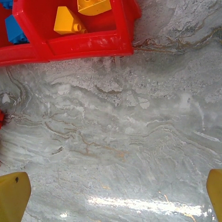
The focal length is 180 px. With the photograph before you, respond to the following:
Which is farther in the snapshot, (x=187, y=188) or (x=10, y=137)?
(x=10, y=137)

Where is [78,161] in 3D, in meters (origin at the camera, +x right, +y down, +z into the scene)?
(-0.045, 0.071, 0.254)

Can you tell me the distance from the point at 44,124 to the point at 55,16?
0.156m

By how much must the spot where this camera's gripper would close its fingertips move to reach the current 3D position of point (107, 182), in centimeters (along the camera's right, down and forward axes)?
(-0.8, 5.7, 14.0)

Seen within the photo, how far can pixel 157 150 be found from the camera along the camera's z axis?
20.7cm

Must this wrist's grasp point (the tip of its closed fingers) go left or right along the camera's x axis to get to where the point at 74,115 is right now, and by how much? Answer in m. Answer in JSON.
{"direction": "left", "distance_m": 0.056}

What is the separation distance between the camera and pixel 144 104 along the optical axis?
0.215 meters

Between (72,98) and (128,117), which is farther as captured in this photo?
(72,98)

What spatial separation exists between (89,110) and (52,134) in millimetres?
77

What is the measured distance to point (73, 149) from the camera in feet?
0.849

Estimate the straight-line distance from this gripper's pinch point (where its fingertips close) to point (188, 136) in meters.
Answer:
0.128

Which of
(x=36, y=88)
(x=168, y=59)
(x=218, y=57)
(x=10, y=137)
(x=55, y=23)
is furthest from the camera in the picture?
(x=10, y=137)

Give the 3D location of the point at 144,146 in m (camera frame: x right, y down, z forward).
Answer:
(0.040, 0.042, 0.213)

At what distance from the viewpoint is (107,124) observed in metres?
0.237

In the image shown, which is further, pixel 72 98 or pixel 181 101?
pixel 72 98

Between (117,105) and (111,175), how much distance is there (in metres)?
0.090

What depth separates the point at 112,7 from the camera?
0.163m

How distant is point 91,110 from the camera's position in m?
0.248

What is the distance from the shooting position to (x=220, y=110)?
18.0cm

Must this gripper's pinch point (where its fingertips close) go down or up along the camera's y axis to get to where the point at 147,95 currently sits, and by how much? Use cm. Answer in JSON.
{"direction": "up", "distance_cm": 5.3}

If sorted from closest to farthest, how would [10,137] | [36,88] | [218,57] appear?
[218,57]
[36,88]
[10,137]

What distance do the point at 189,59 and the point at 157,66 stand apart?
3.6 centimetres

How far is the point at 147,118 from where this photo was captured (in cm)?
21.3

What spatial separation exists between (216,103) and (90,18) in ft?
0.641

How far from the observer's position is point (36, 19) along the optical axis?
0.701 ft

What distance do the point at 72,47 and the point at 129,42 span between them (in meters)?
0.071

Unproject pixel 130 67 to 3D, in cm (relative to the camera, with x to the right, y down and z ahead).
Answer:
(2.4, -5.4, 22.5)
